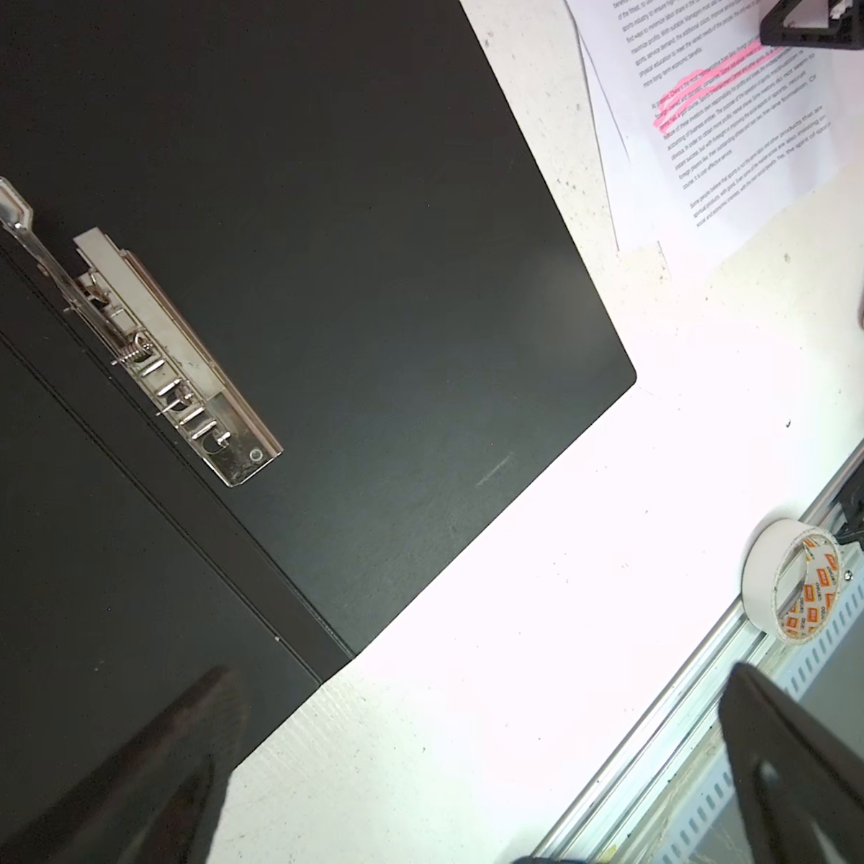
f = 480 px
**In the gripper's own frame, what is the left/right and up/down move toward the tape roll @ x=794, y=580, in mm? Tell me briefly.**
You'd move 275 mm to the right and 204 mm down.

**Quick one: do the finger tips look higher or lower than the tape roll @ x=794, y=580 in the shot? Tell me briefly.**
In the shot, the finger tips appear lower than the tape roll @ x=794, y=580.

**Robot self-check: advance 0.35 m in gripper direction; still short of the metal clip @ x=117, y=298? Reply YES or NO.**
NO

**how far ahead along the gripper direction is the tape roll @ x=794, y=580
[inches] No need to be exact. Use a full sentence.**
Along the tool axis, the tape roll @ x=794, y=580 sits beyond the tool tip by 10 in.

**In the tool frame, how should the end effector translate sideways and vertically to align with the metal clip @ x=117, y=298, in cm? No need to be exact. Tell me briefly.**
Shift 14 cm to the left and 4 cm up.

